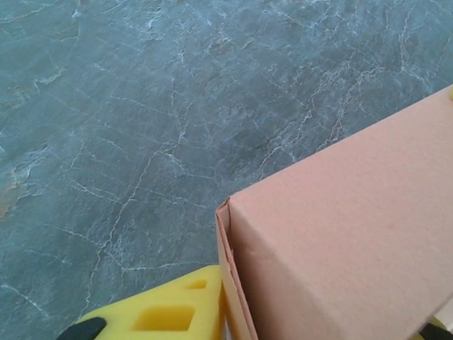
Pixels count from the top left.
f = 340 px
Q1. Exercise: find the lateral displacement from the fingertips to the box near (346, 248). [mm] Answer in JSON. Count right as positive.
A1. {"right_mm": 15}

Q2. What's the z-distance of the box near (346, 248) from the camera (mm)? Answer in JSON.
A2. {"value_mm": 57}

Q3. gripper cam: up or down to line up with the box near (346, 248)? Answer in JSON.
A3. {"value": "up"}

